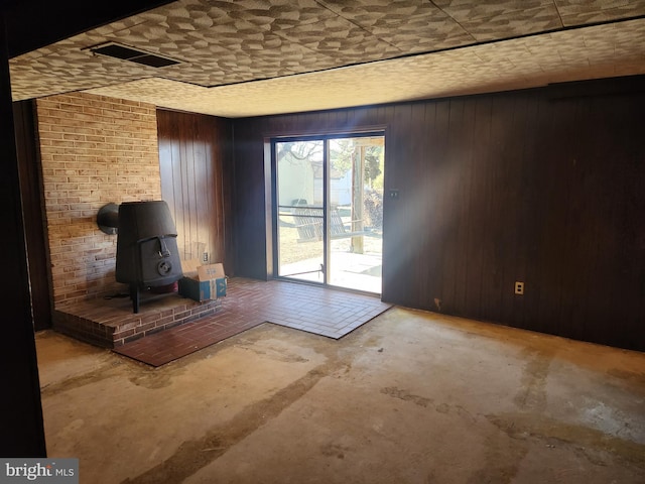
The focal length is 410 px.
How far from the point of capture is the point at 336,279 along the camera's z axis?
19.1 feet

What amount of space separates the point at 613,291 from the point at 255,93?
3773mm

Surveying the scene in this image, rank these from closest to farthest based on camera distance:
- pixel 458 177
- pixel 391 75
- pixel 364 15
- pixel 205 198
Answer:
1. pixel 364 15
2. pixel 391 75
3. pixel 458 177
4. pixel 205 198

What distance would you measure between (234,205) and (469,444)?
4698 mm

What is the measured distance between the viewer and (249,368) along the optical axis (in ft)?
10.5

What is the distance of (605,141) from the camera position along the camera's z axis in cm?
353

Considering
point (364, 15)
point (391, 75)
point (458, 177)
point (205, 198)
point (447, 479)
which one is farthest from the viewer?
point (205, 198)

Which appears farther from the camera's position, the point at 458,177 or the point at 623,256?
the point at 458,177

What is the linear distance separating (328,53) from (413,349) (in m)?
2.51

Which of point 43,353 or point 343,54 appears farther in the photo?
point 43,353

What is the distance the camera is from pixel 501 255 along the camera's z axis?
4.14 metres

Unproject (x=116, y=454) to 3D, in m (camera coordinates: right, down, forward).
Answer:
(-1.12, 1.16, 2.22)

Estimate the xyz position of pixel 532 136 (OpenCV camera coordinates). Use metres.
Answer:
(1.98, -0.99, 3.84)

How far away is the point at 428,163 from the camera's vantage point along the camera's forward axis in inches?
175

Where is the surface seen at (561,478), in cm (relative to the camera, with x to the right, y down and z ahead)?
(119, 118, 203)

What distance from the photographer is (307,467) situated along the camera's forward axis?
2.12m

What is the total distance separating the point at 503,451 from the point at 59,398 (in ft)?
9.28

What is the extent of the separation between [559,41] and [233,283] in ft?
15.3

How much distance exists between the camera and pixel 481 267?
4.27m

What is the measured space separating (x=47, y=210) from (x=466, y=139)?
4177 millimetres

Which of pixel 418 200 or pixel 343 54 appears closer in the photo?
pixel 343 54

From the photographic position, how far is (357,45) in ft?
6.89

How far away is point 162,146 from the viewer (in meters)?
4.98
